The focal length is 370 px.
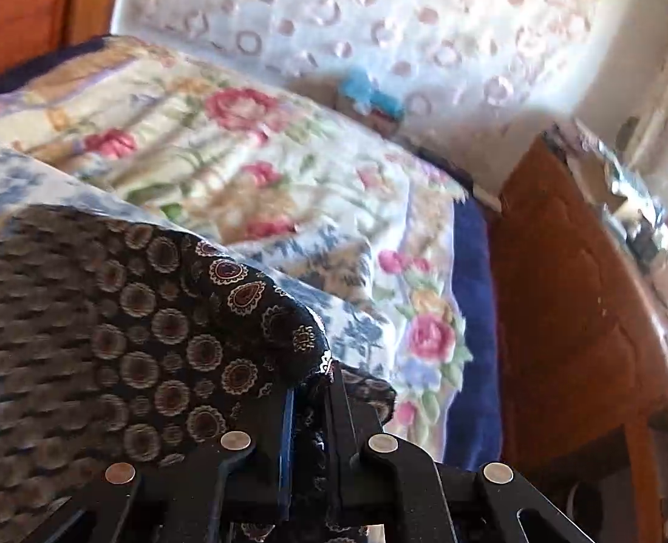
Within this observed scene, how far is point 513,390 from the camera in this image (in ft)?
4.027

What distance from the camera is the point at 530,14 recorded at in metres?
1.275

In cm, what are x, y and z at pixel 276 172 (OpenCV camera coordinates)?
(-13.5, -23.5, 85.6)

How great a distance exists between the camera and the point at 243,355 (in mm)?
131

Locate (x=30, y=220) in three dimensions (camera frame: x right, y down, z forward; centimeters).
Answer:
(-20.0, -3.4, 18.6)

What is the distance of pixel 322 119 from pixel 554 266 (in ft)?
3.372

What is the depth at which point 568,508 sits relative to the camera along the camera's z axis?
0.835 meters

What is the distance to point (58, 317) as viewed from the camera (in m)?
0.157

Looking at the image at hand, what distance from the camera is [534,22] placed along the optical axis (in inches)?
51.15

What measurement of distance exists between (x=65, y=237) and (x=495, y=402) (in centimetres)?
73.2

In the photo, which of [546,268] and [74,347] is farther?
[546,268]

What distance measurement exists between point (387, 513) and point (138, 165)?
77.8cm

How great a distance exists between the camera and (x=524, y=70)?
1.471 metres

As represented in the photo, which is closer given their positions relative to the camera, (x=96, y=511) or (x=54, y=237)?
(x=96, y=511)

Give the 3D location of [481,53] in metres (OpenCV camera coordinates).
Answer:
(0.728, -1.041, 1.478)

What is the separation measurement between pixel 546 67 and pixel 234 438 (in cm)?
202.6

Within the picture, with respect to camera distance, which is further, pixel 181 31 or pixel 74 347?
pixel 181 31

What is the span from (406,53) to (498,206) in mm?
931

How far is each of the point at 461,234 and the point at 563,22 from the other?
4.414 ft

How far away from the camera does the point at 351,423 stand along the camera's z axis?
0.280 feet

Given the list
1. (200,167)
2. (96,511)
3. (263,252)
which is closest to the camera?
(96,511)

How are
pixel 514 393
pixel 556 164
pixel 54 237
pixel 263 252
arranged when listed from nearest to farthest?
pixel 54 237, pixel 263 252, pixel 514 393, pixel 556 164

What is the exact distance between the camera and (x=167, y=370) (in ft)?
0.446
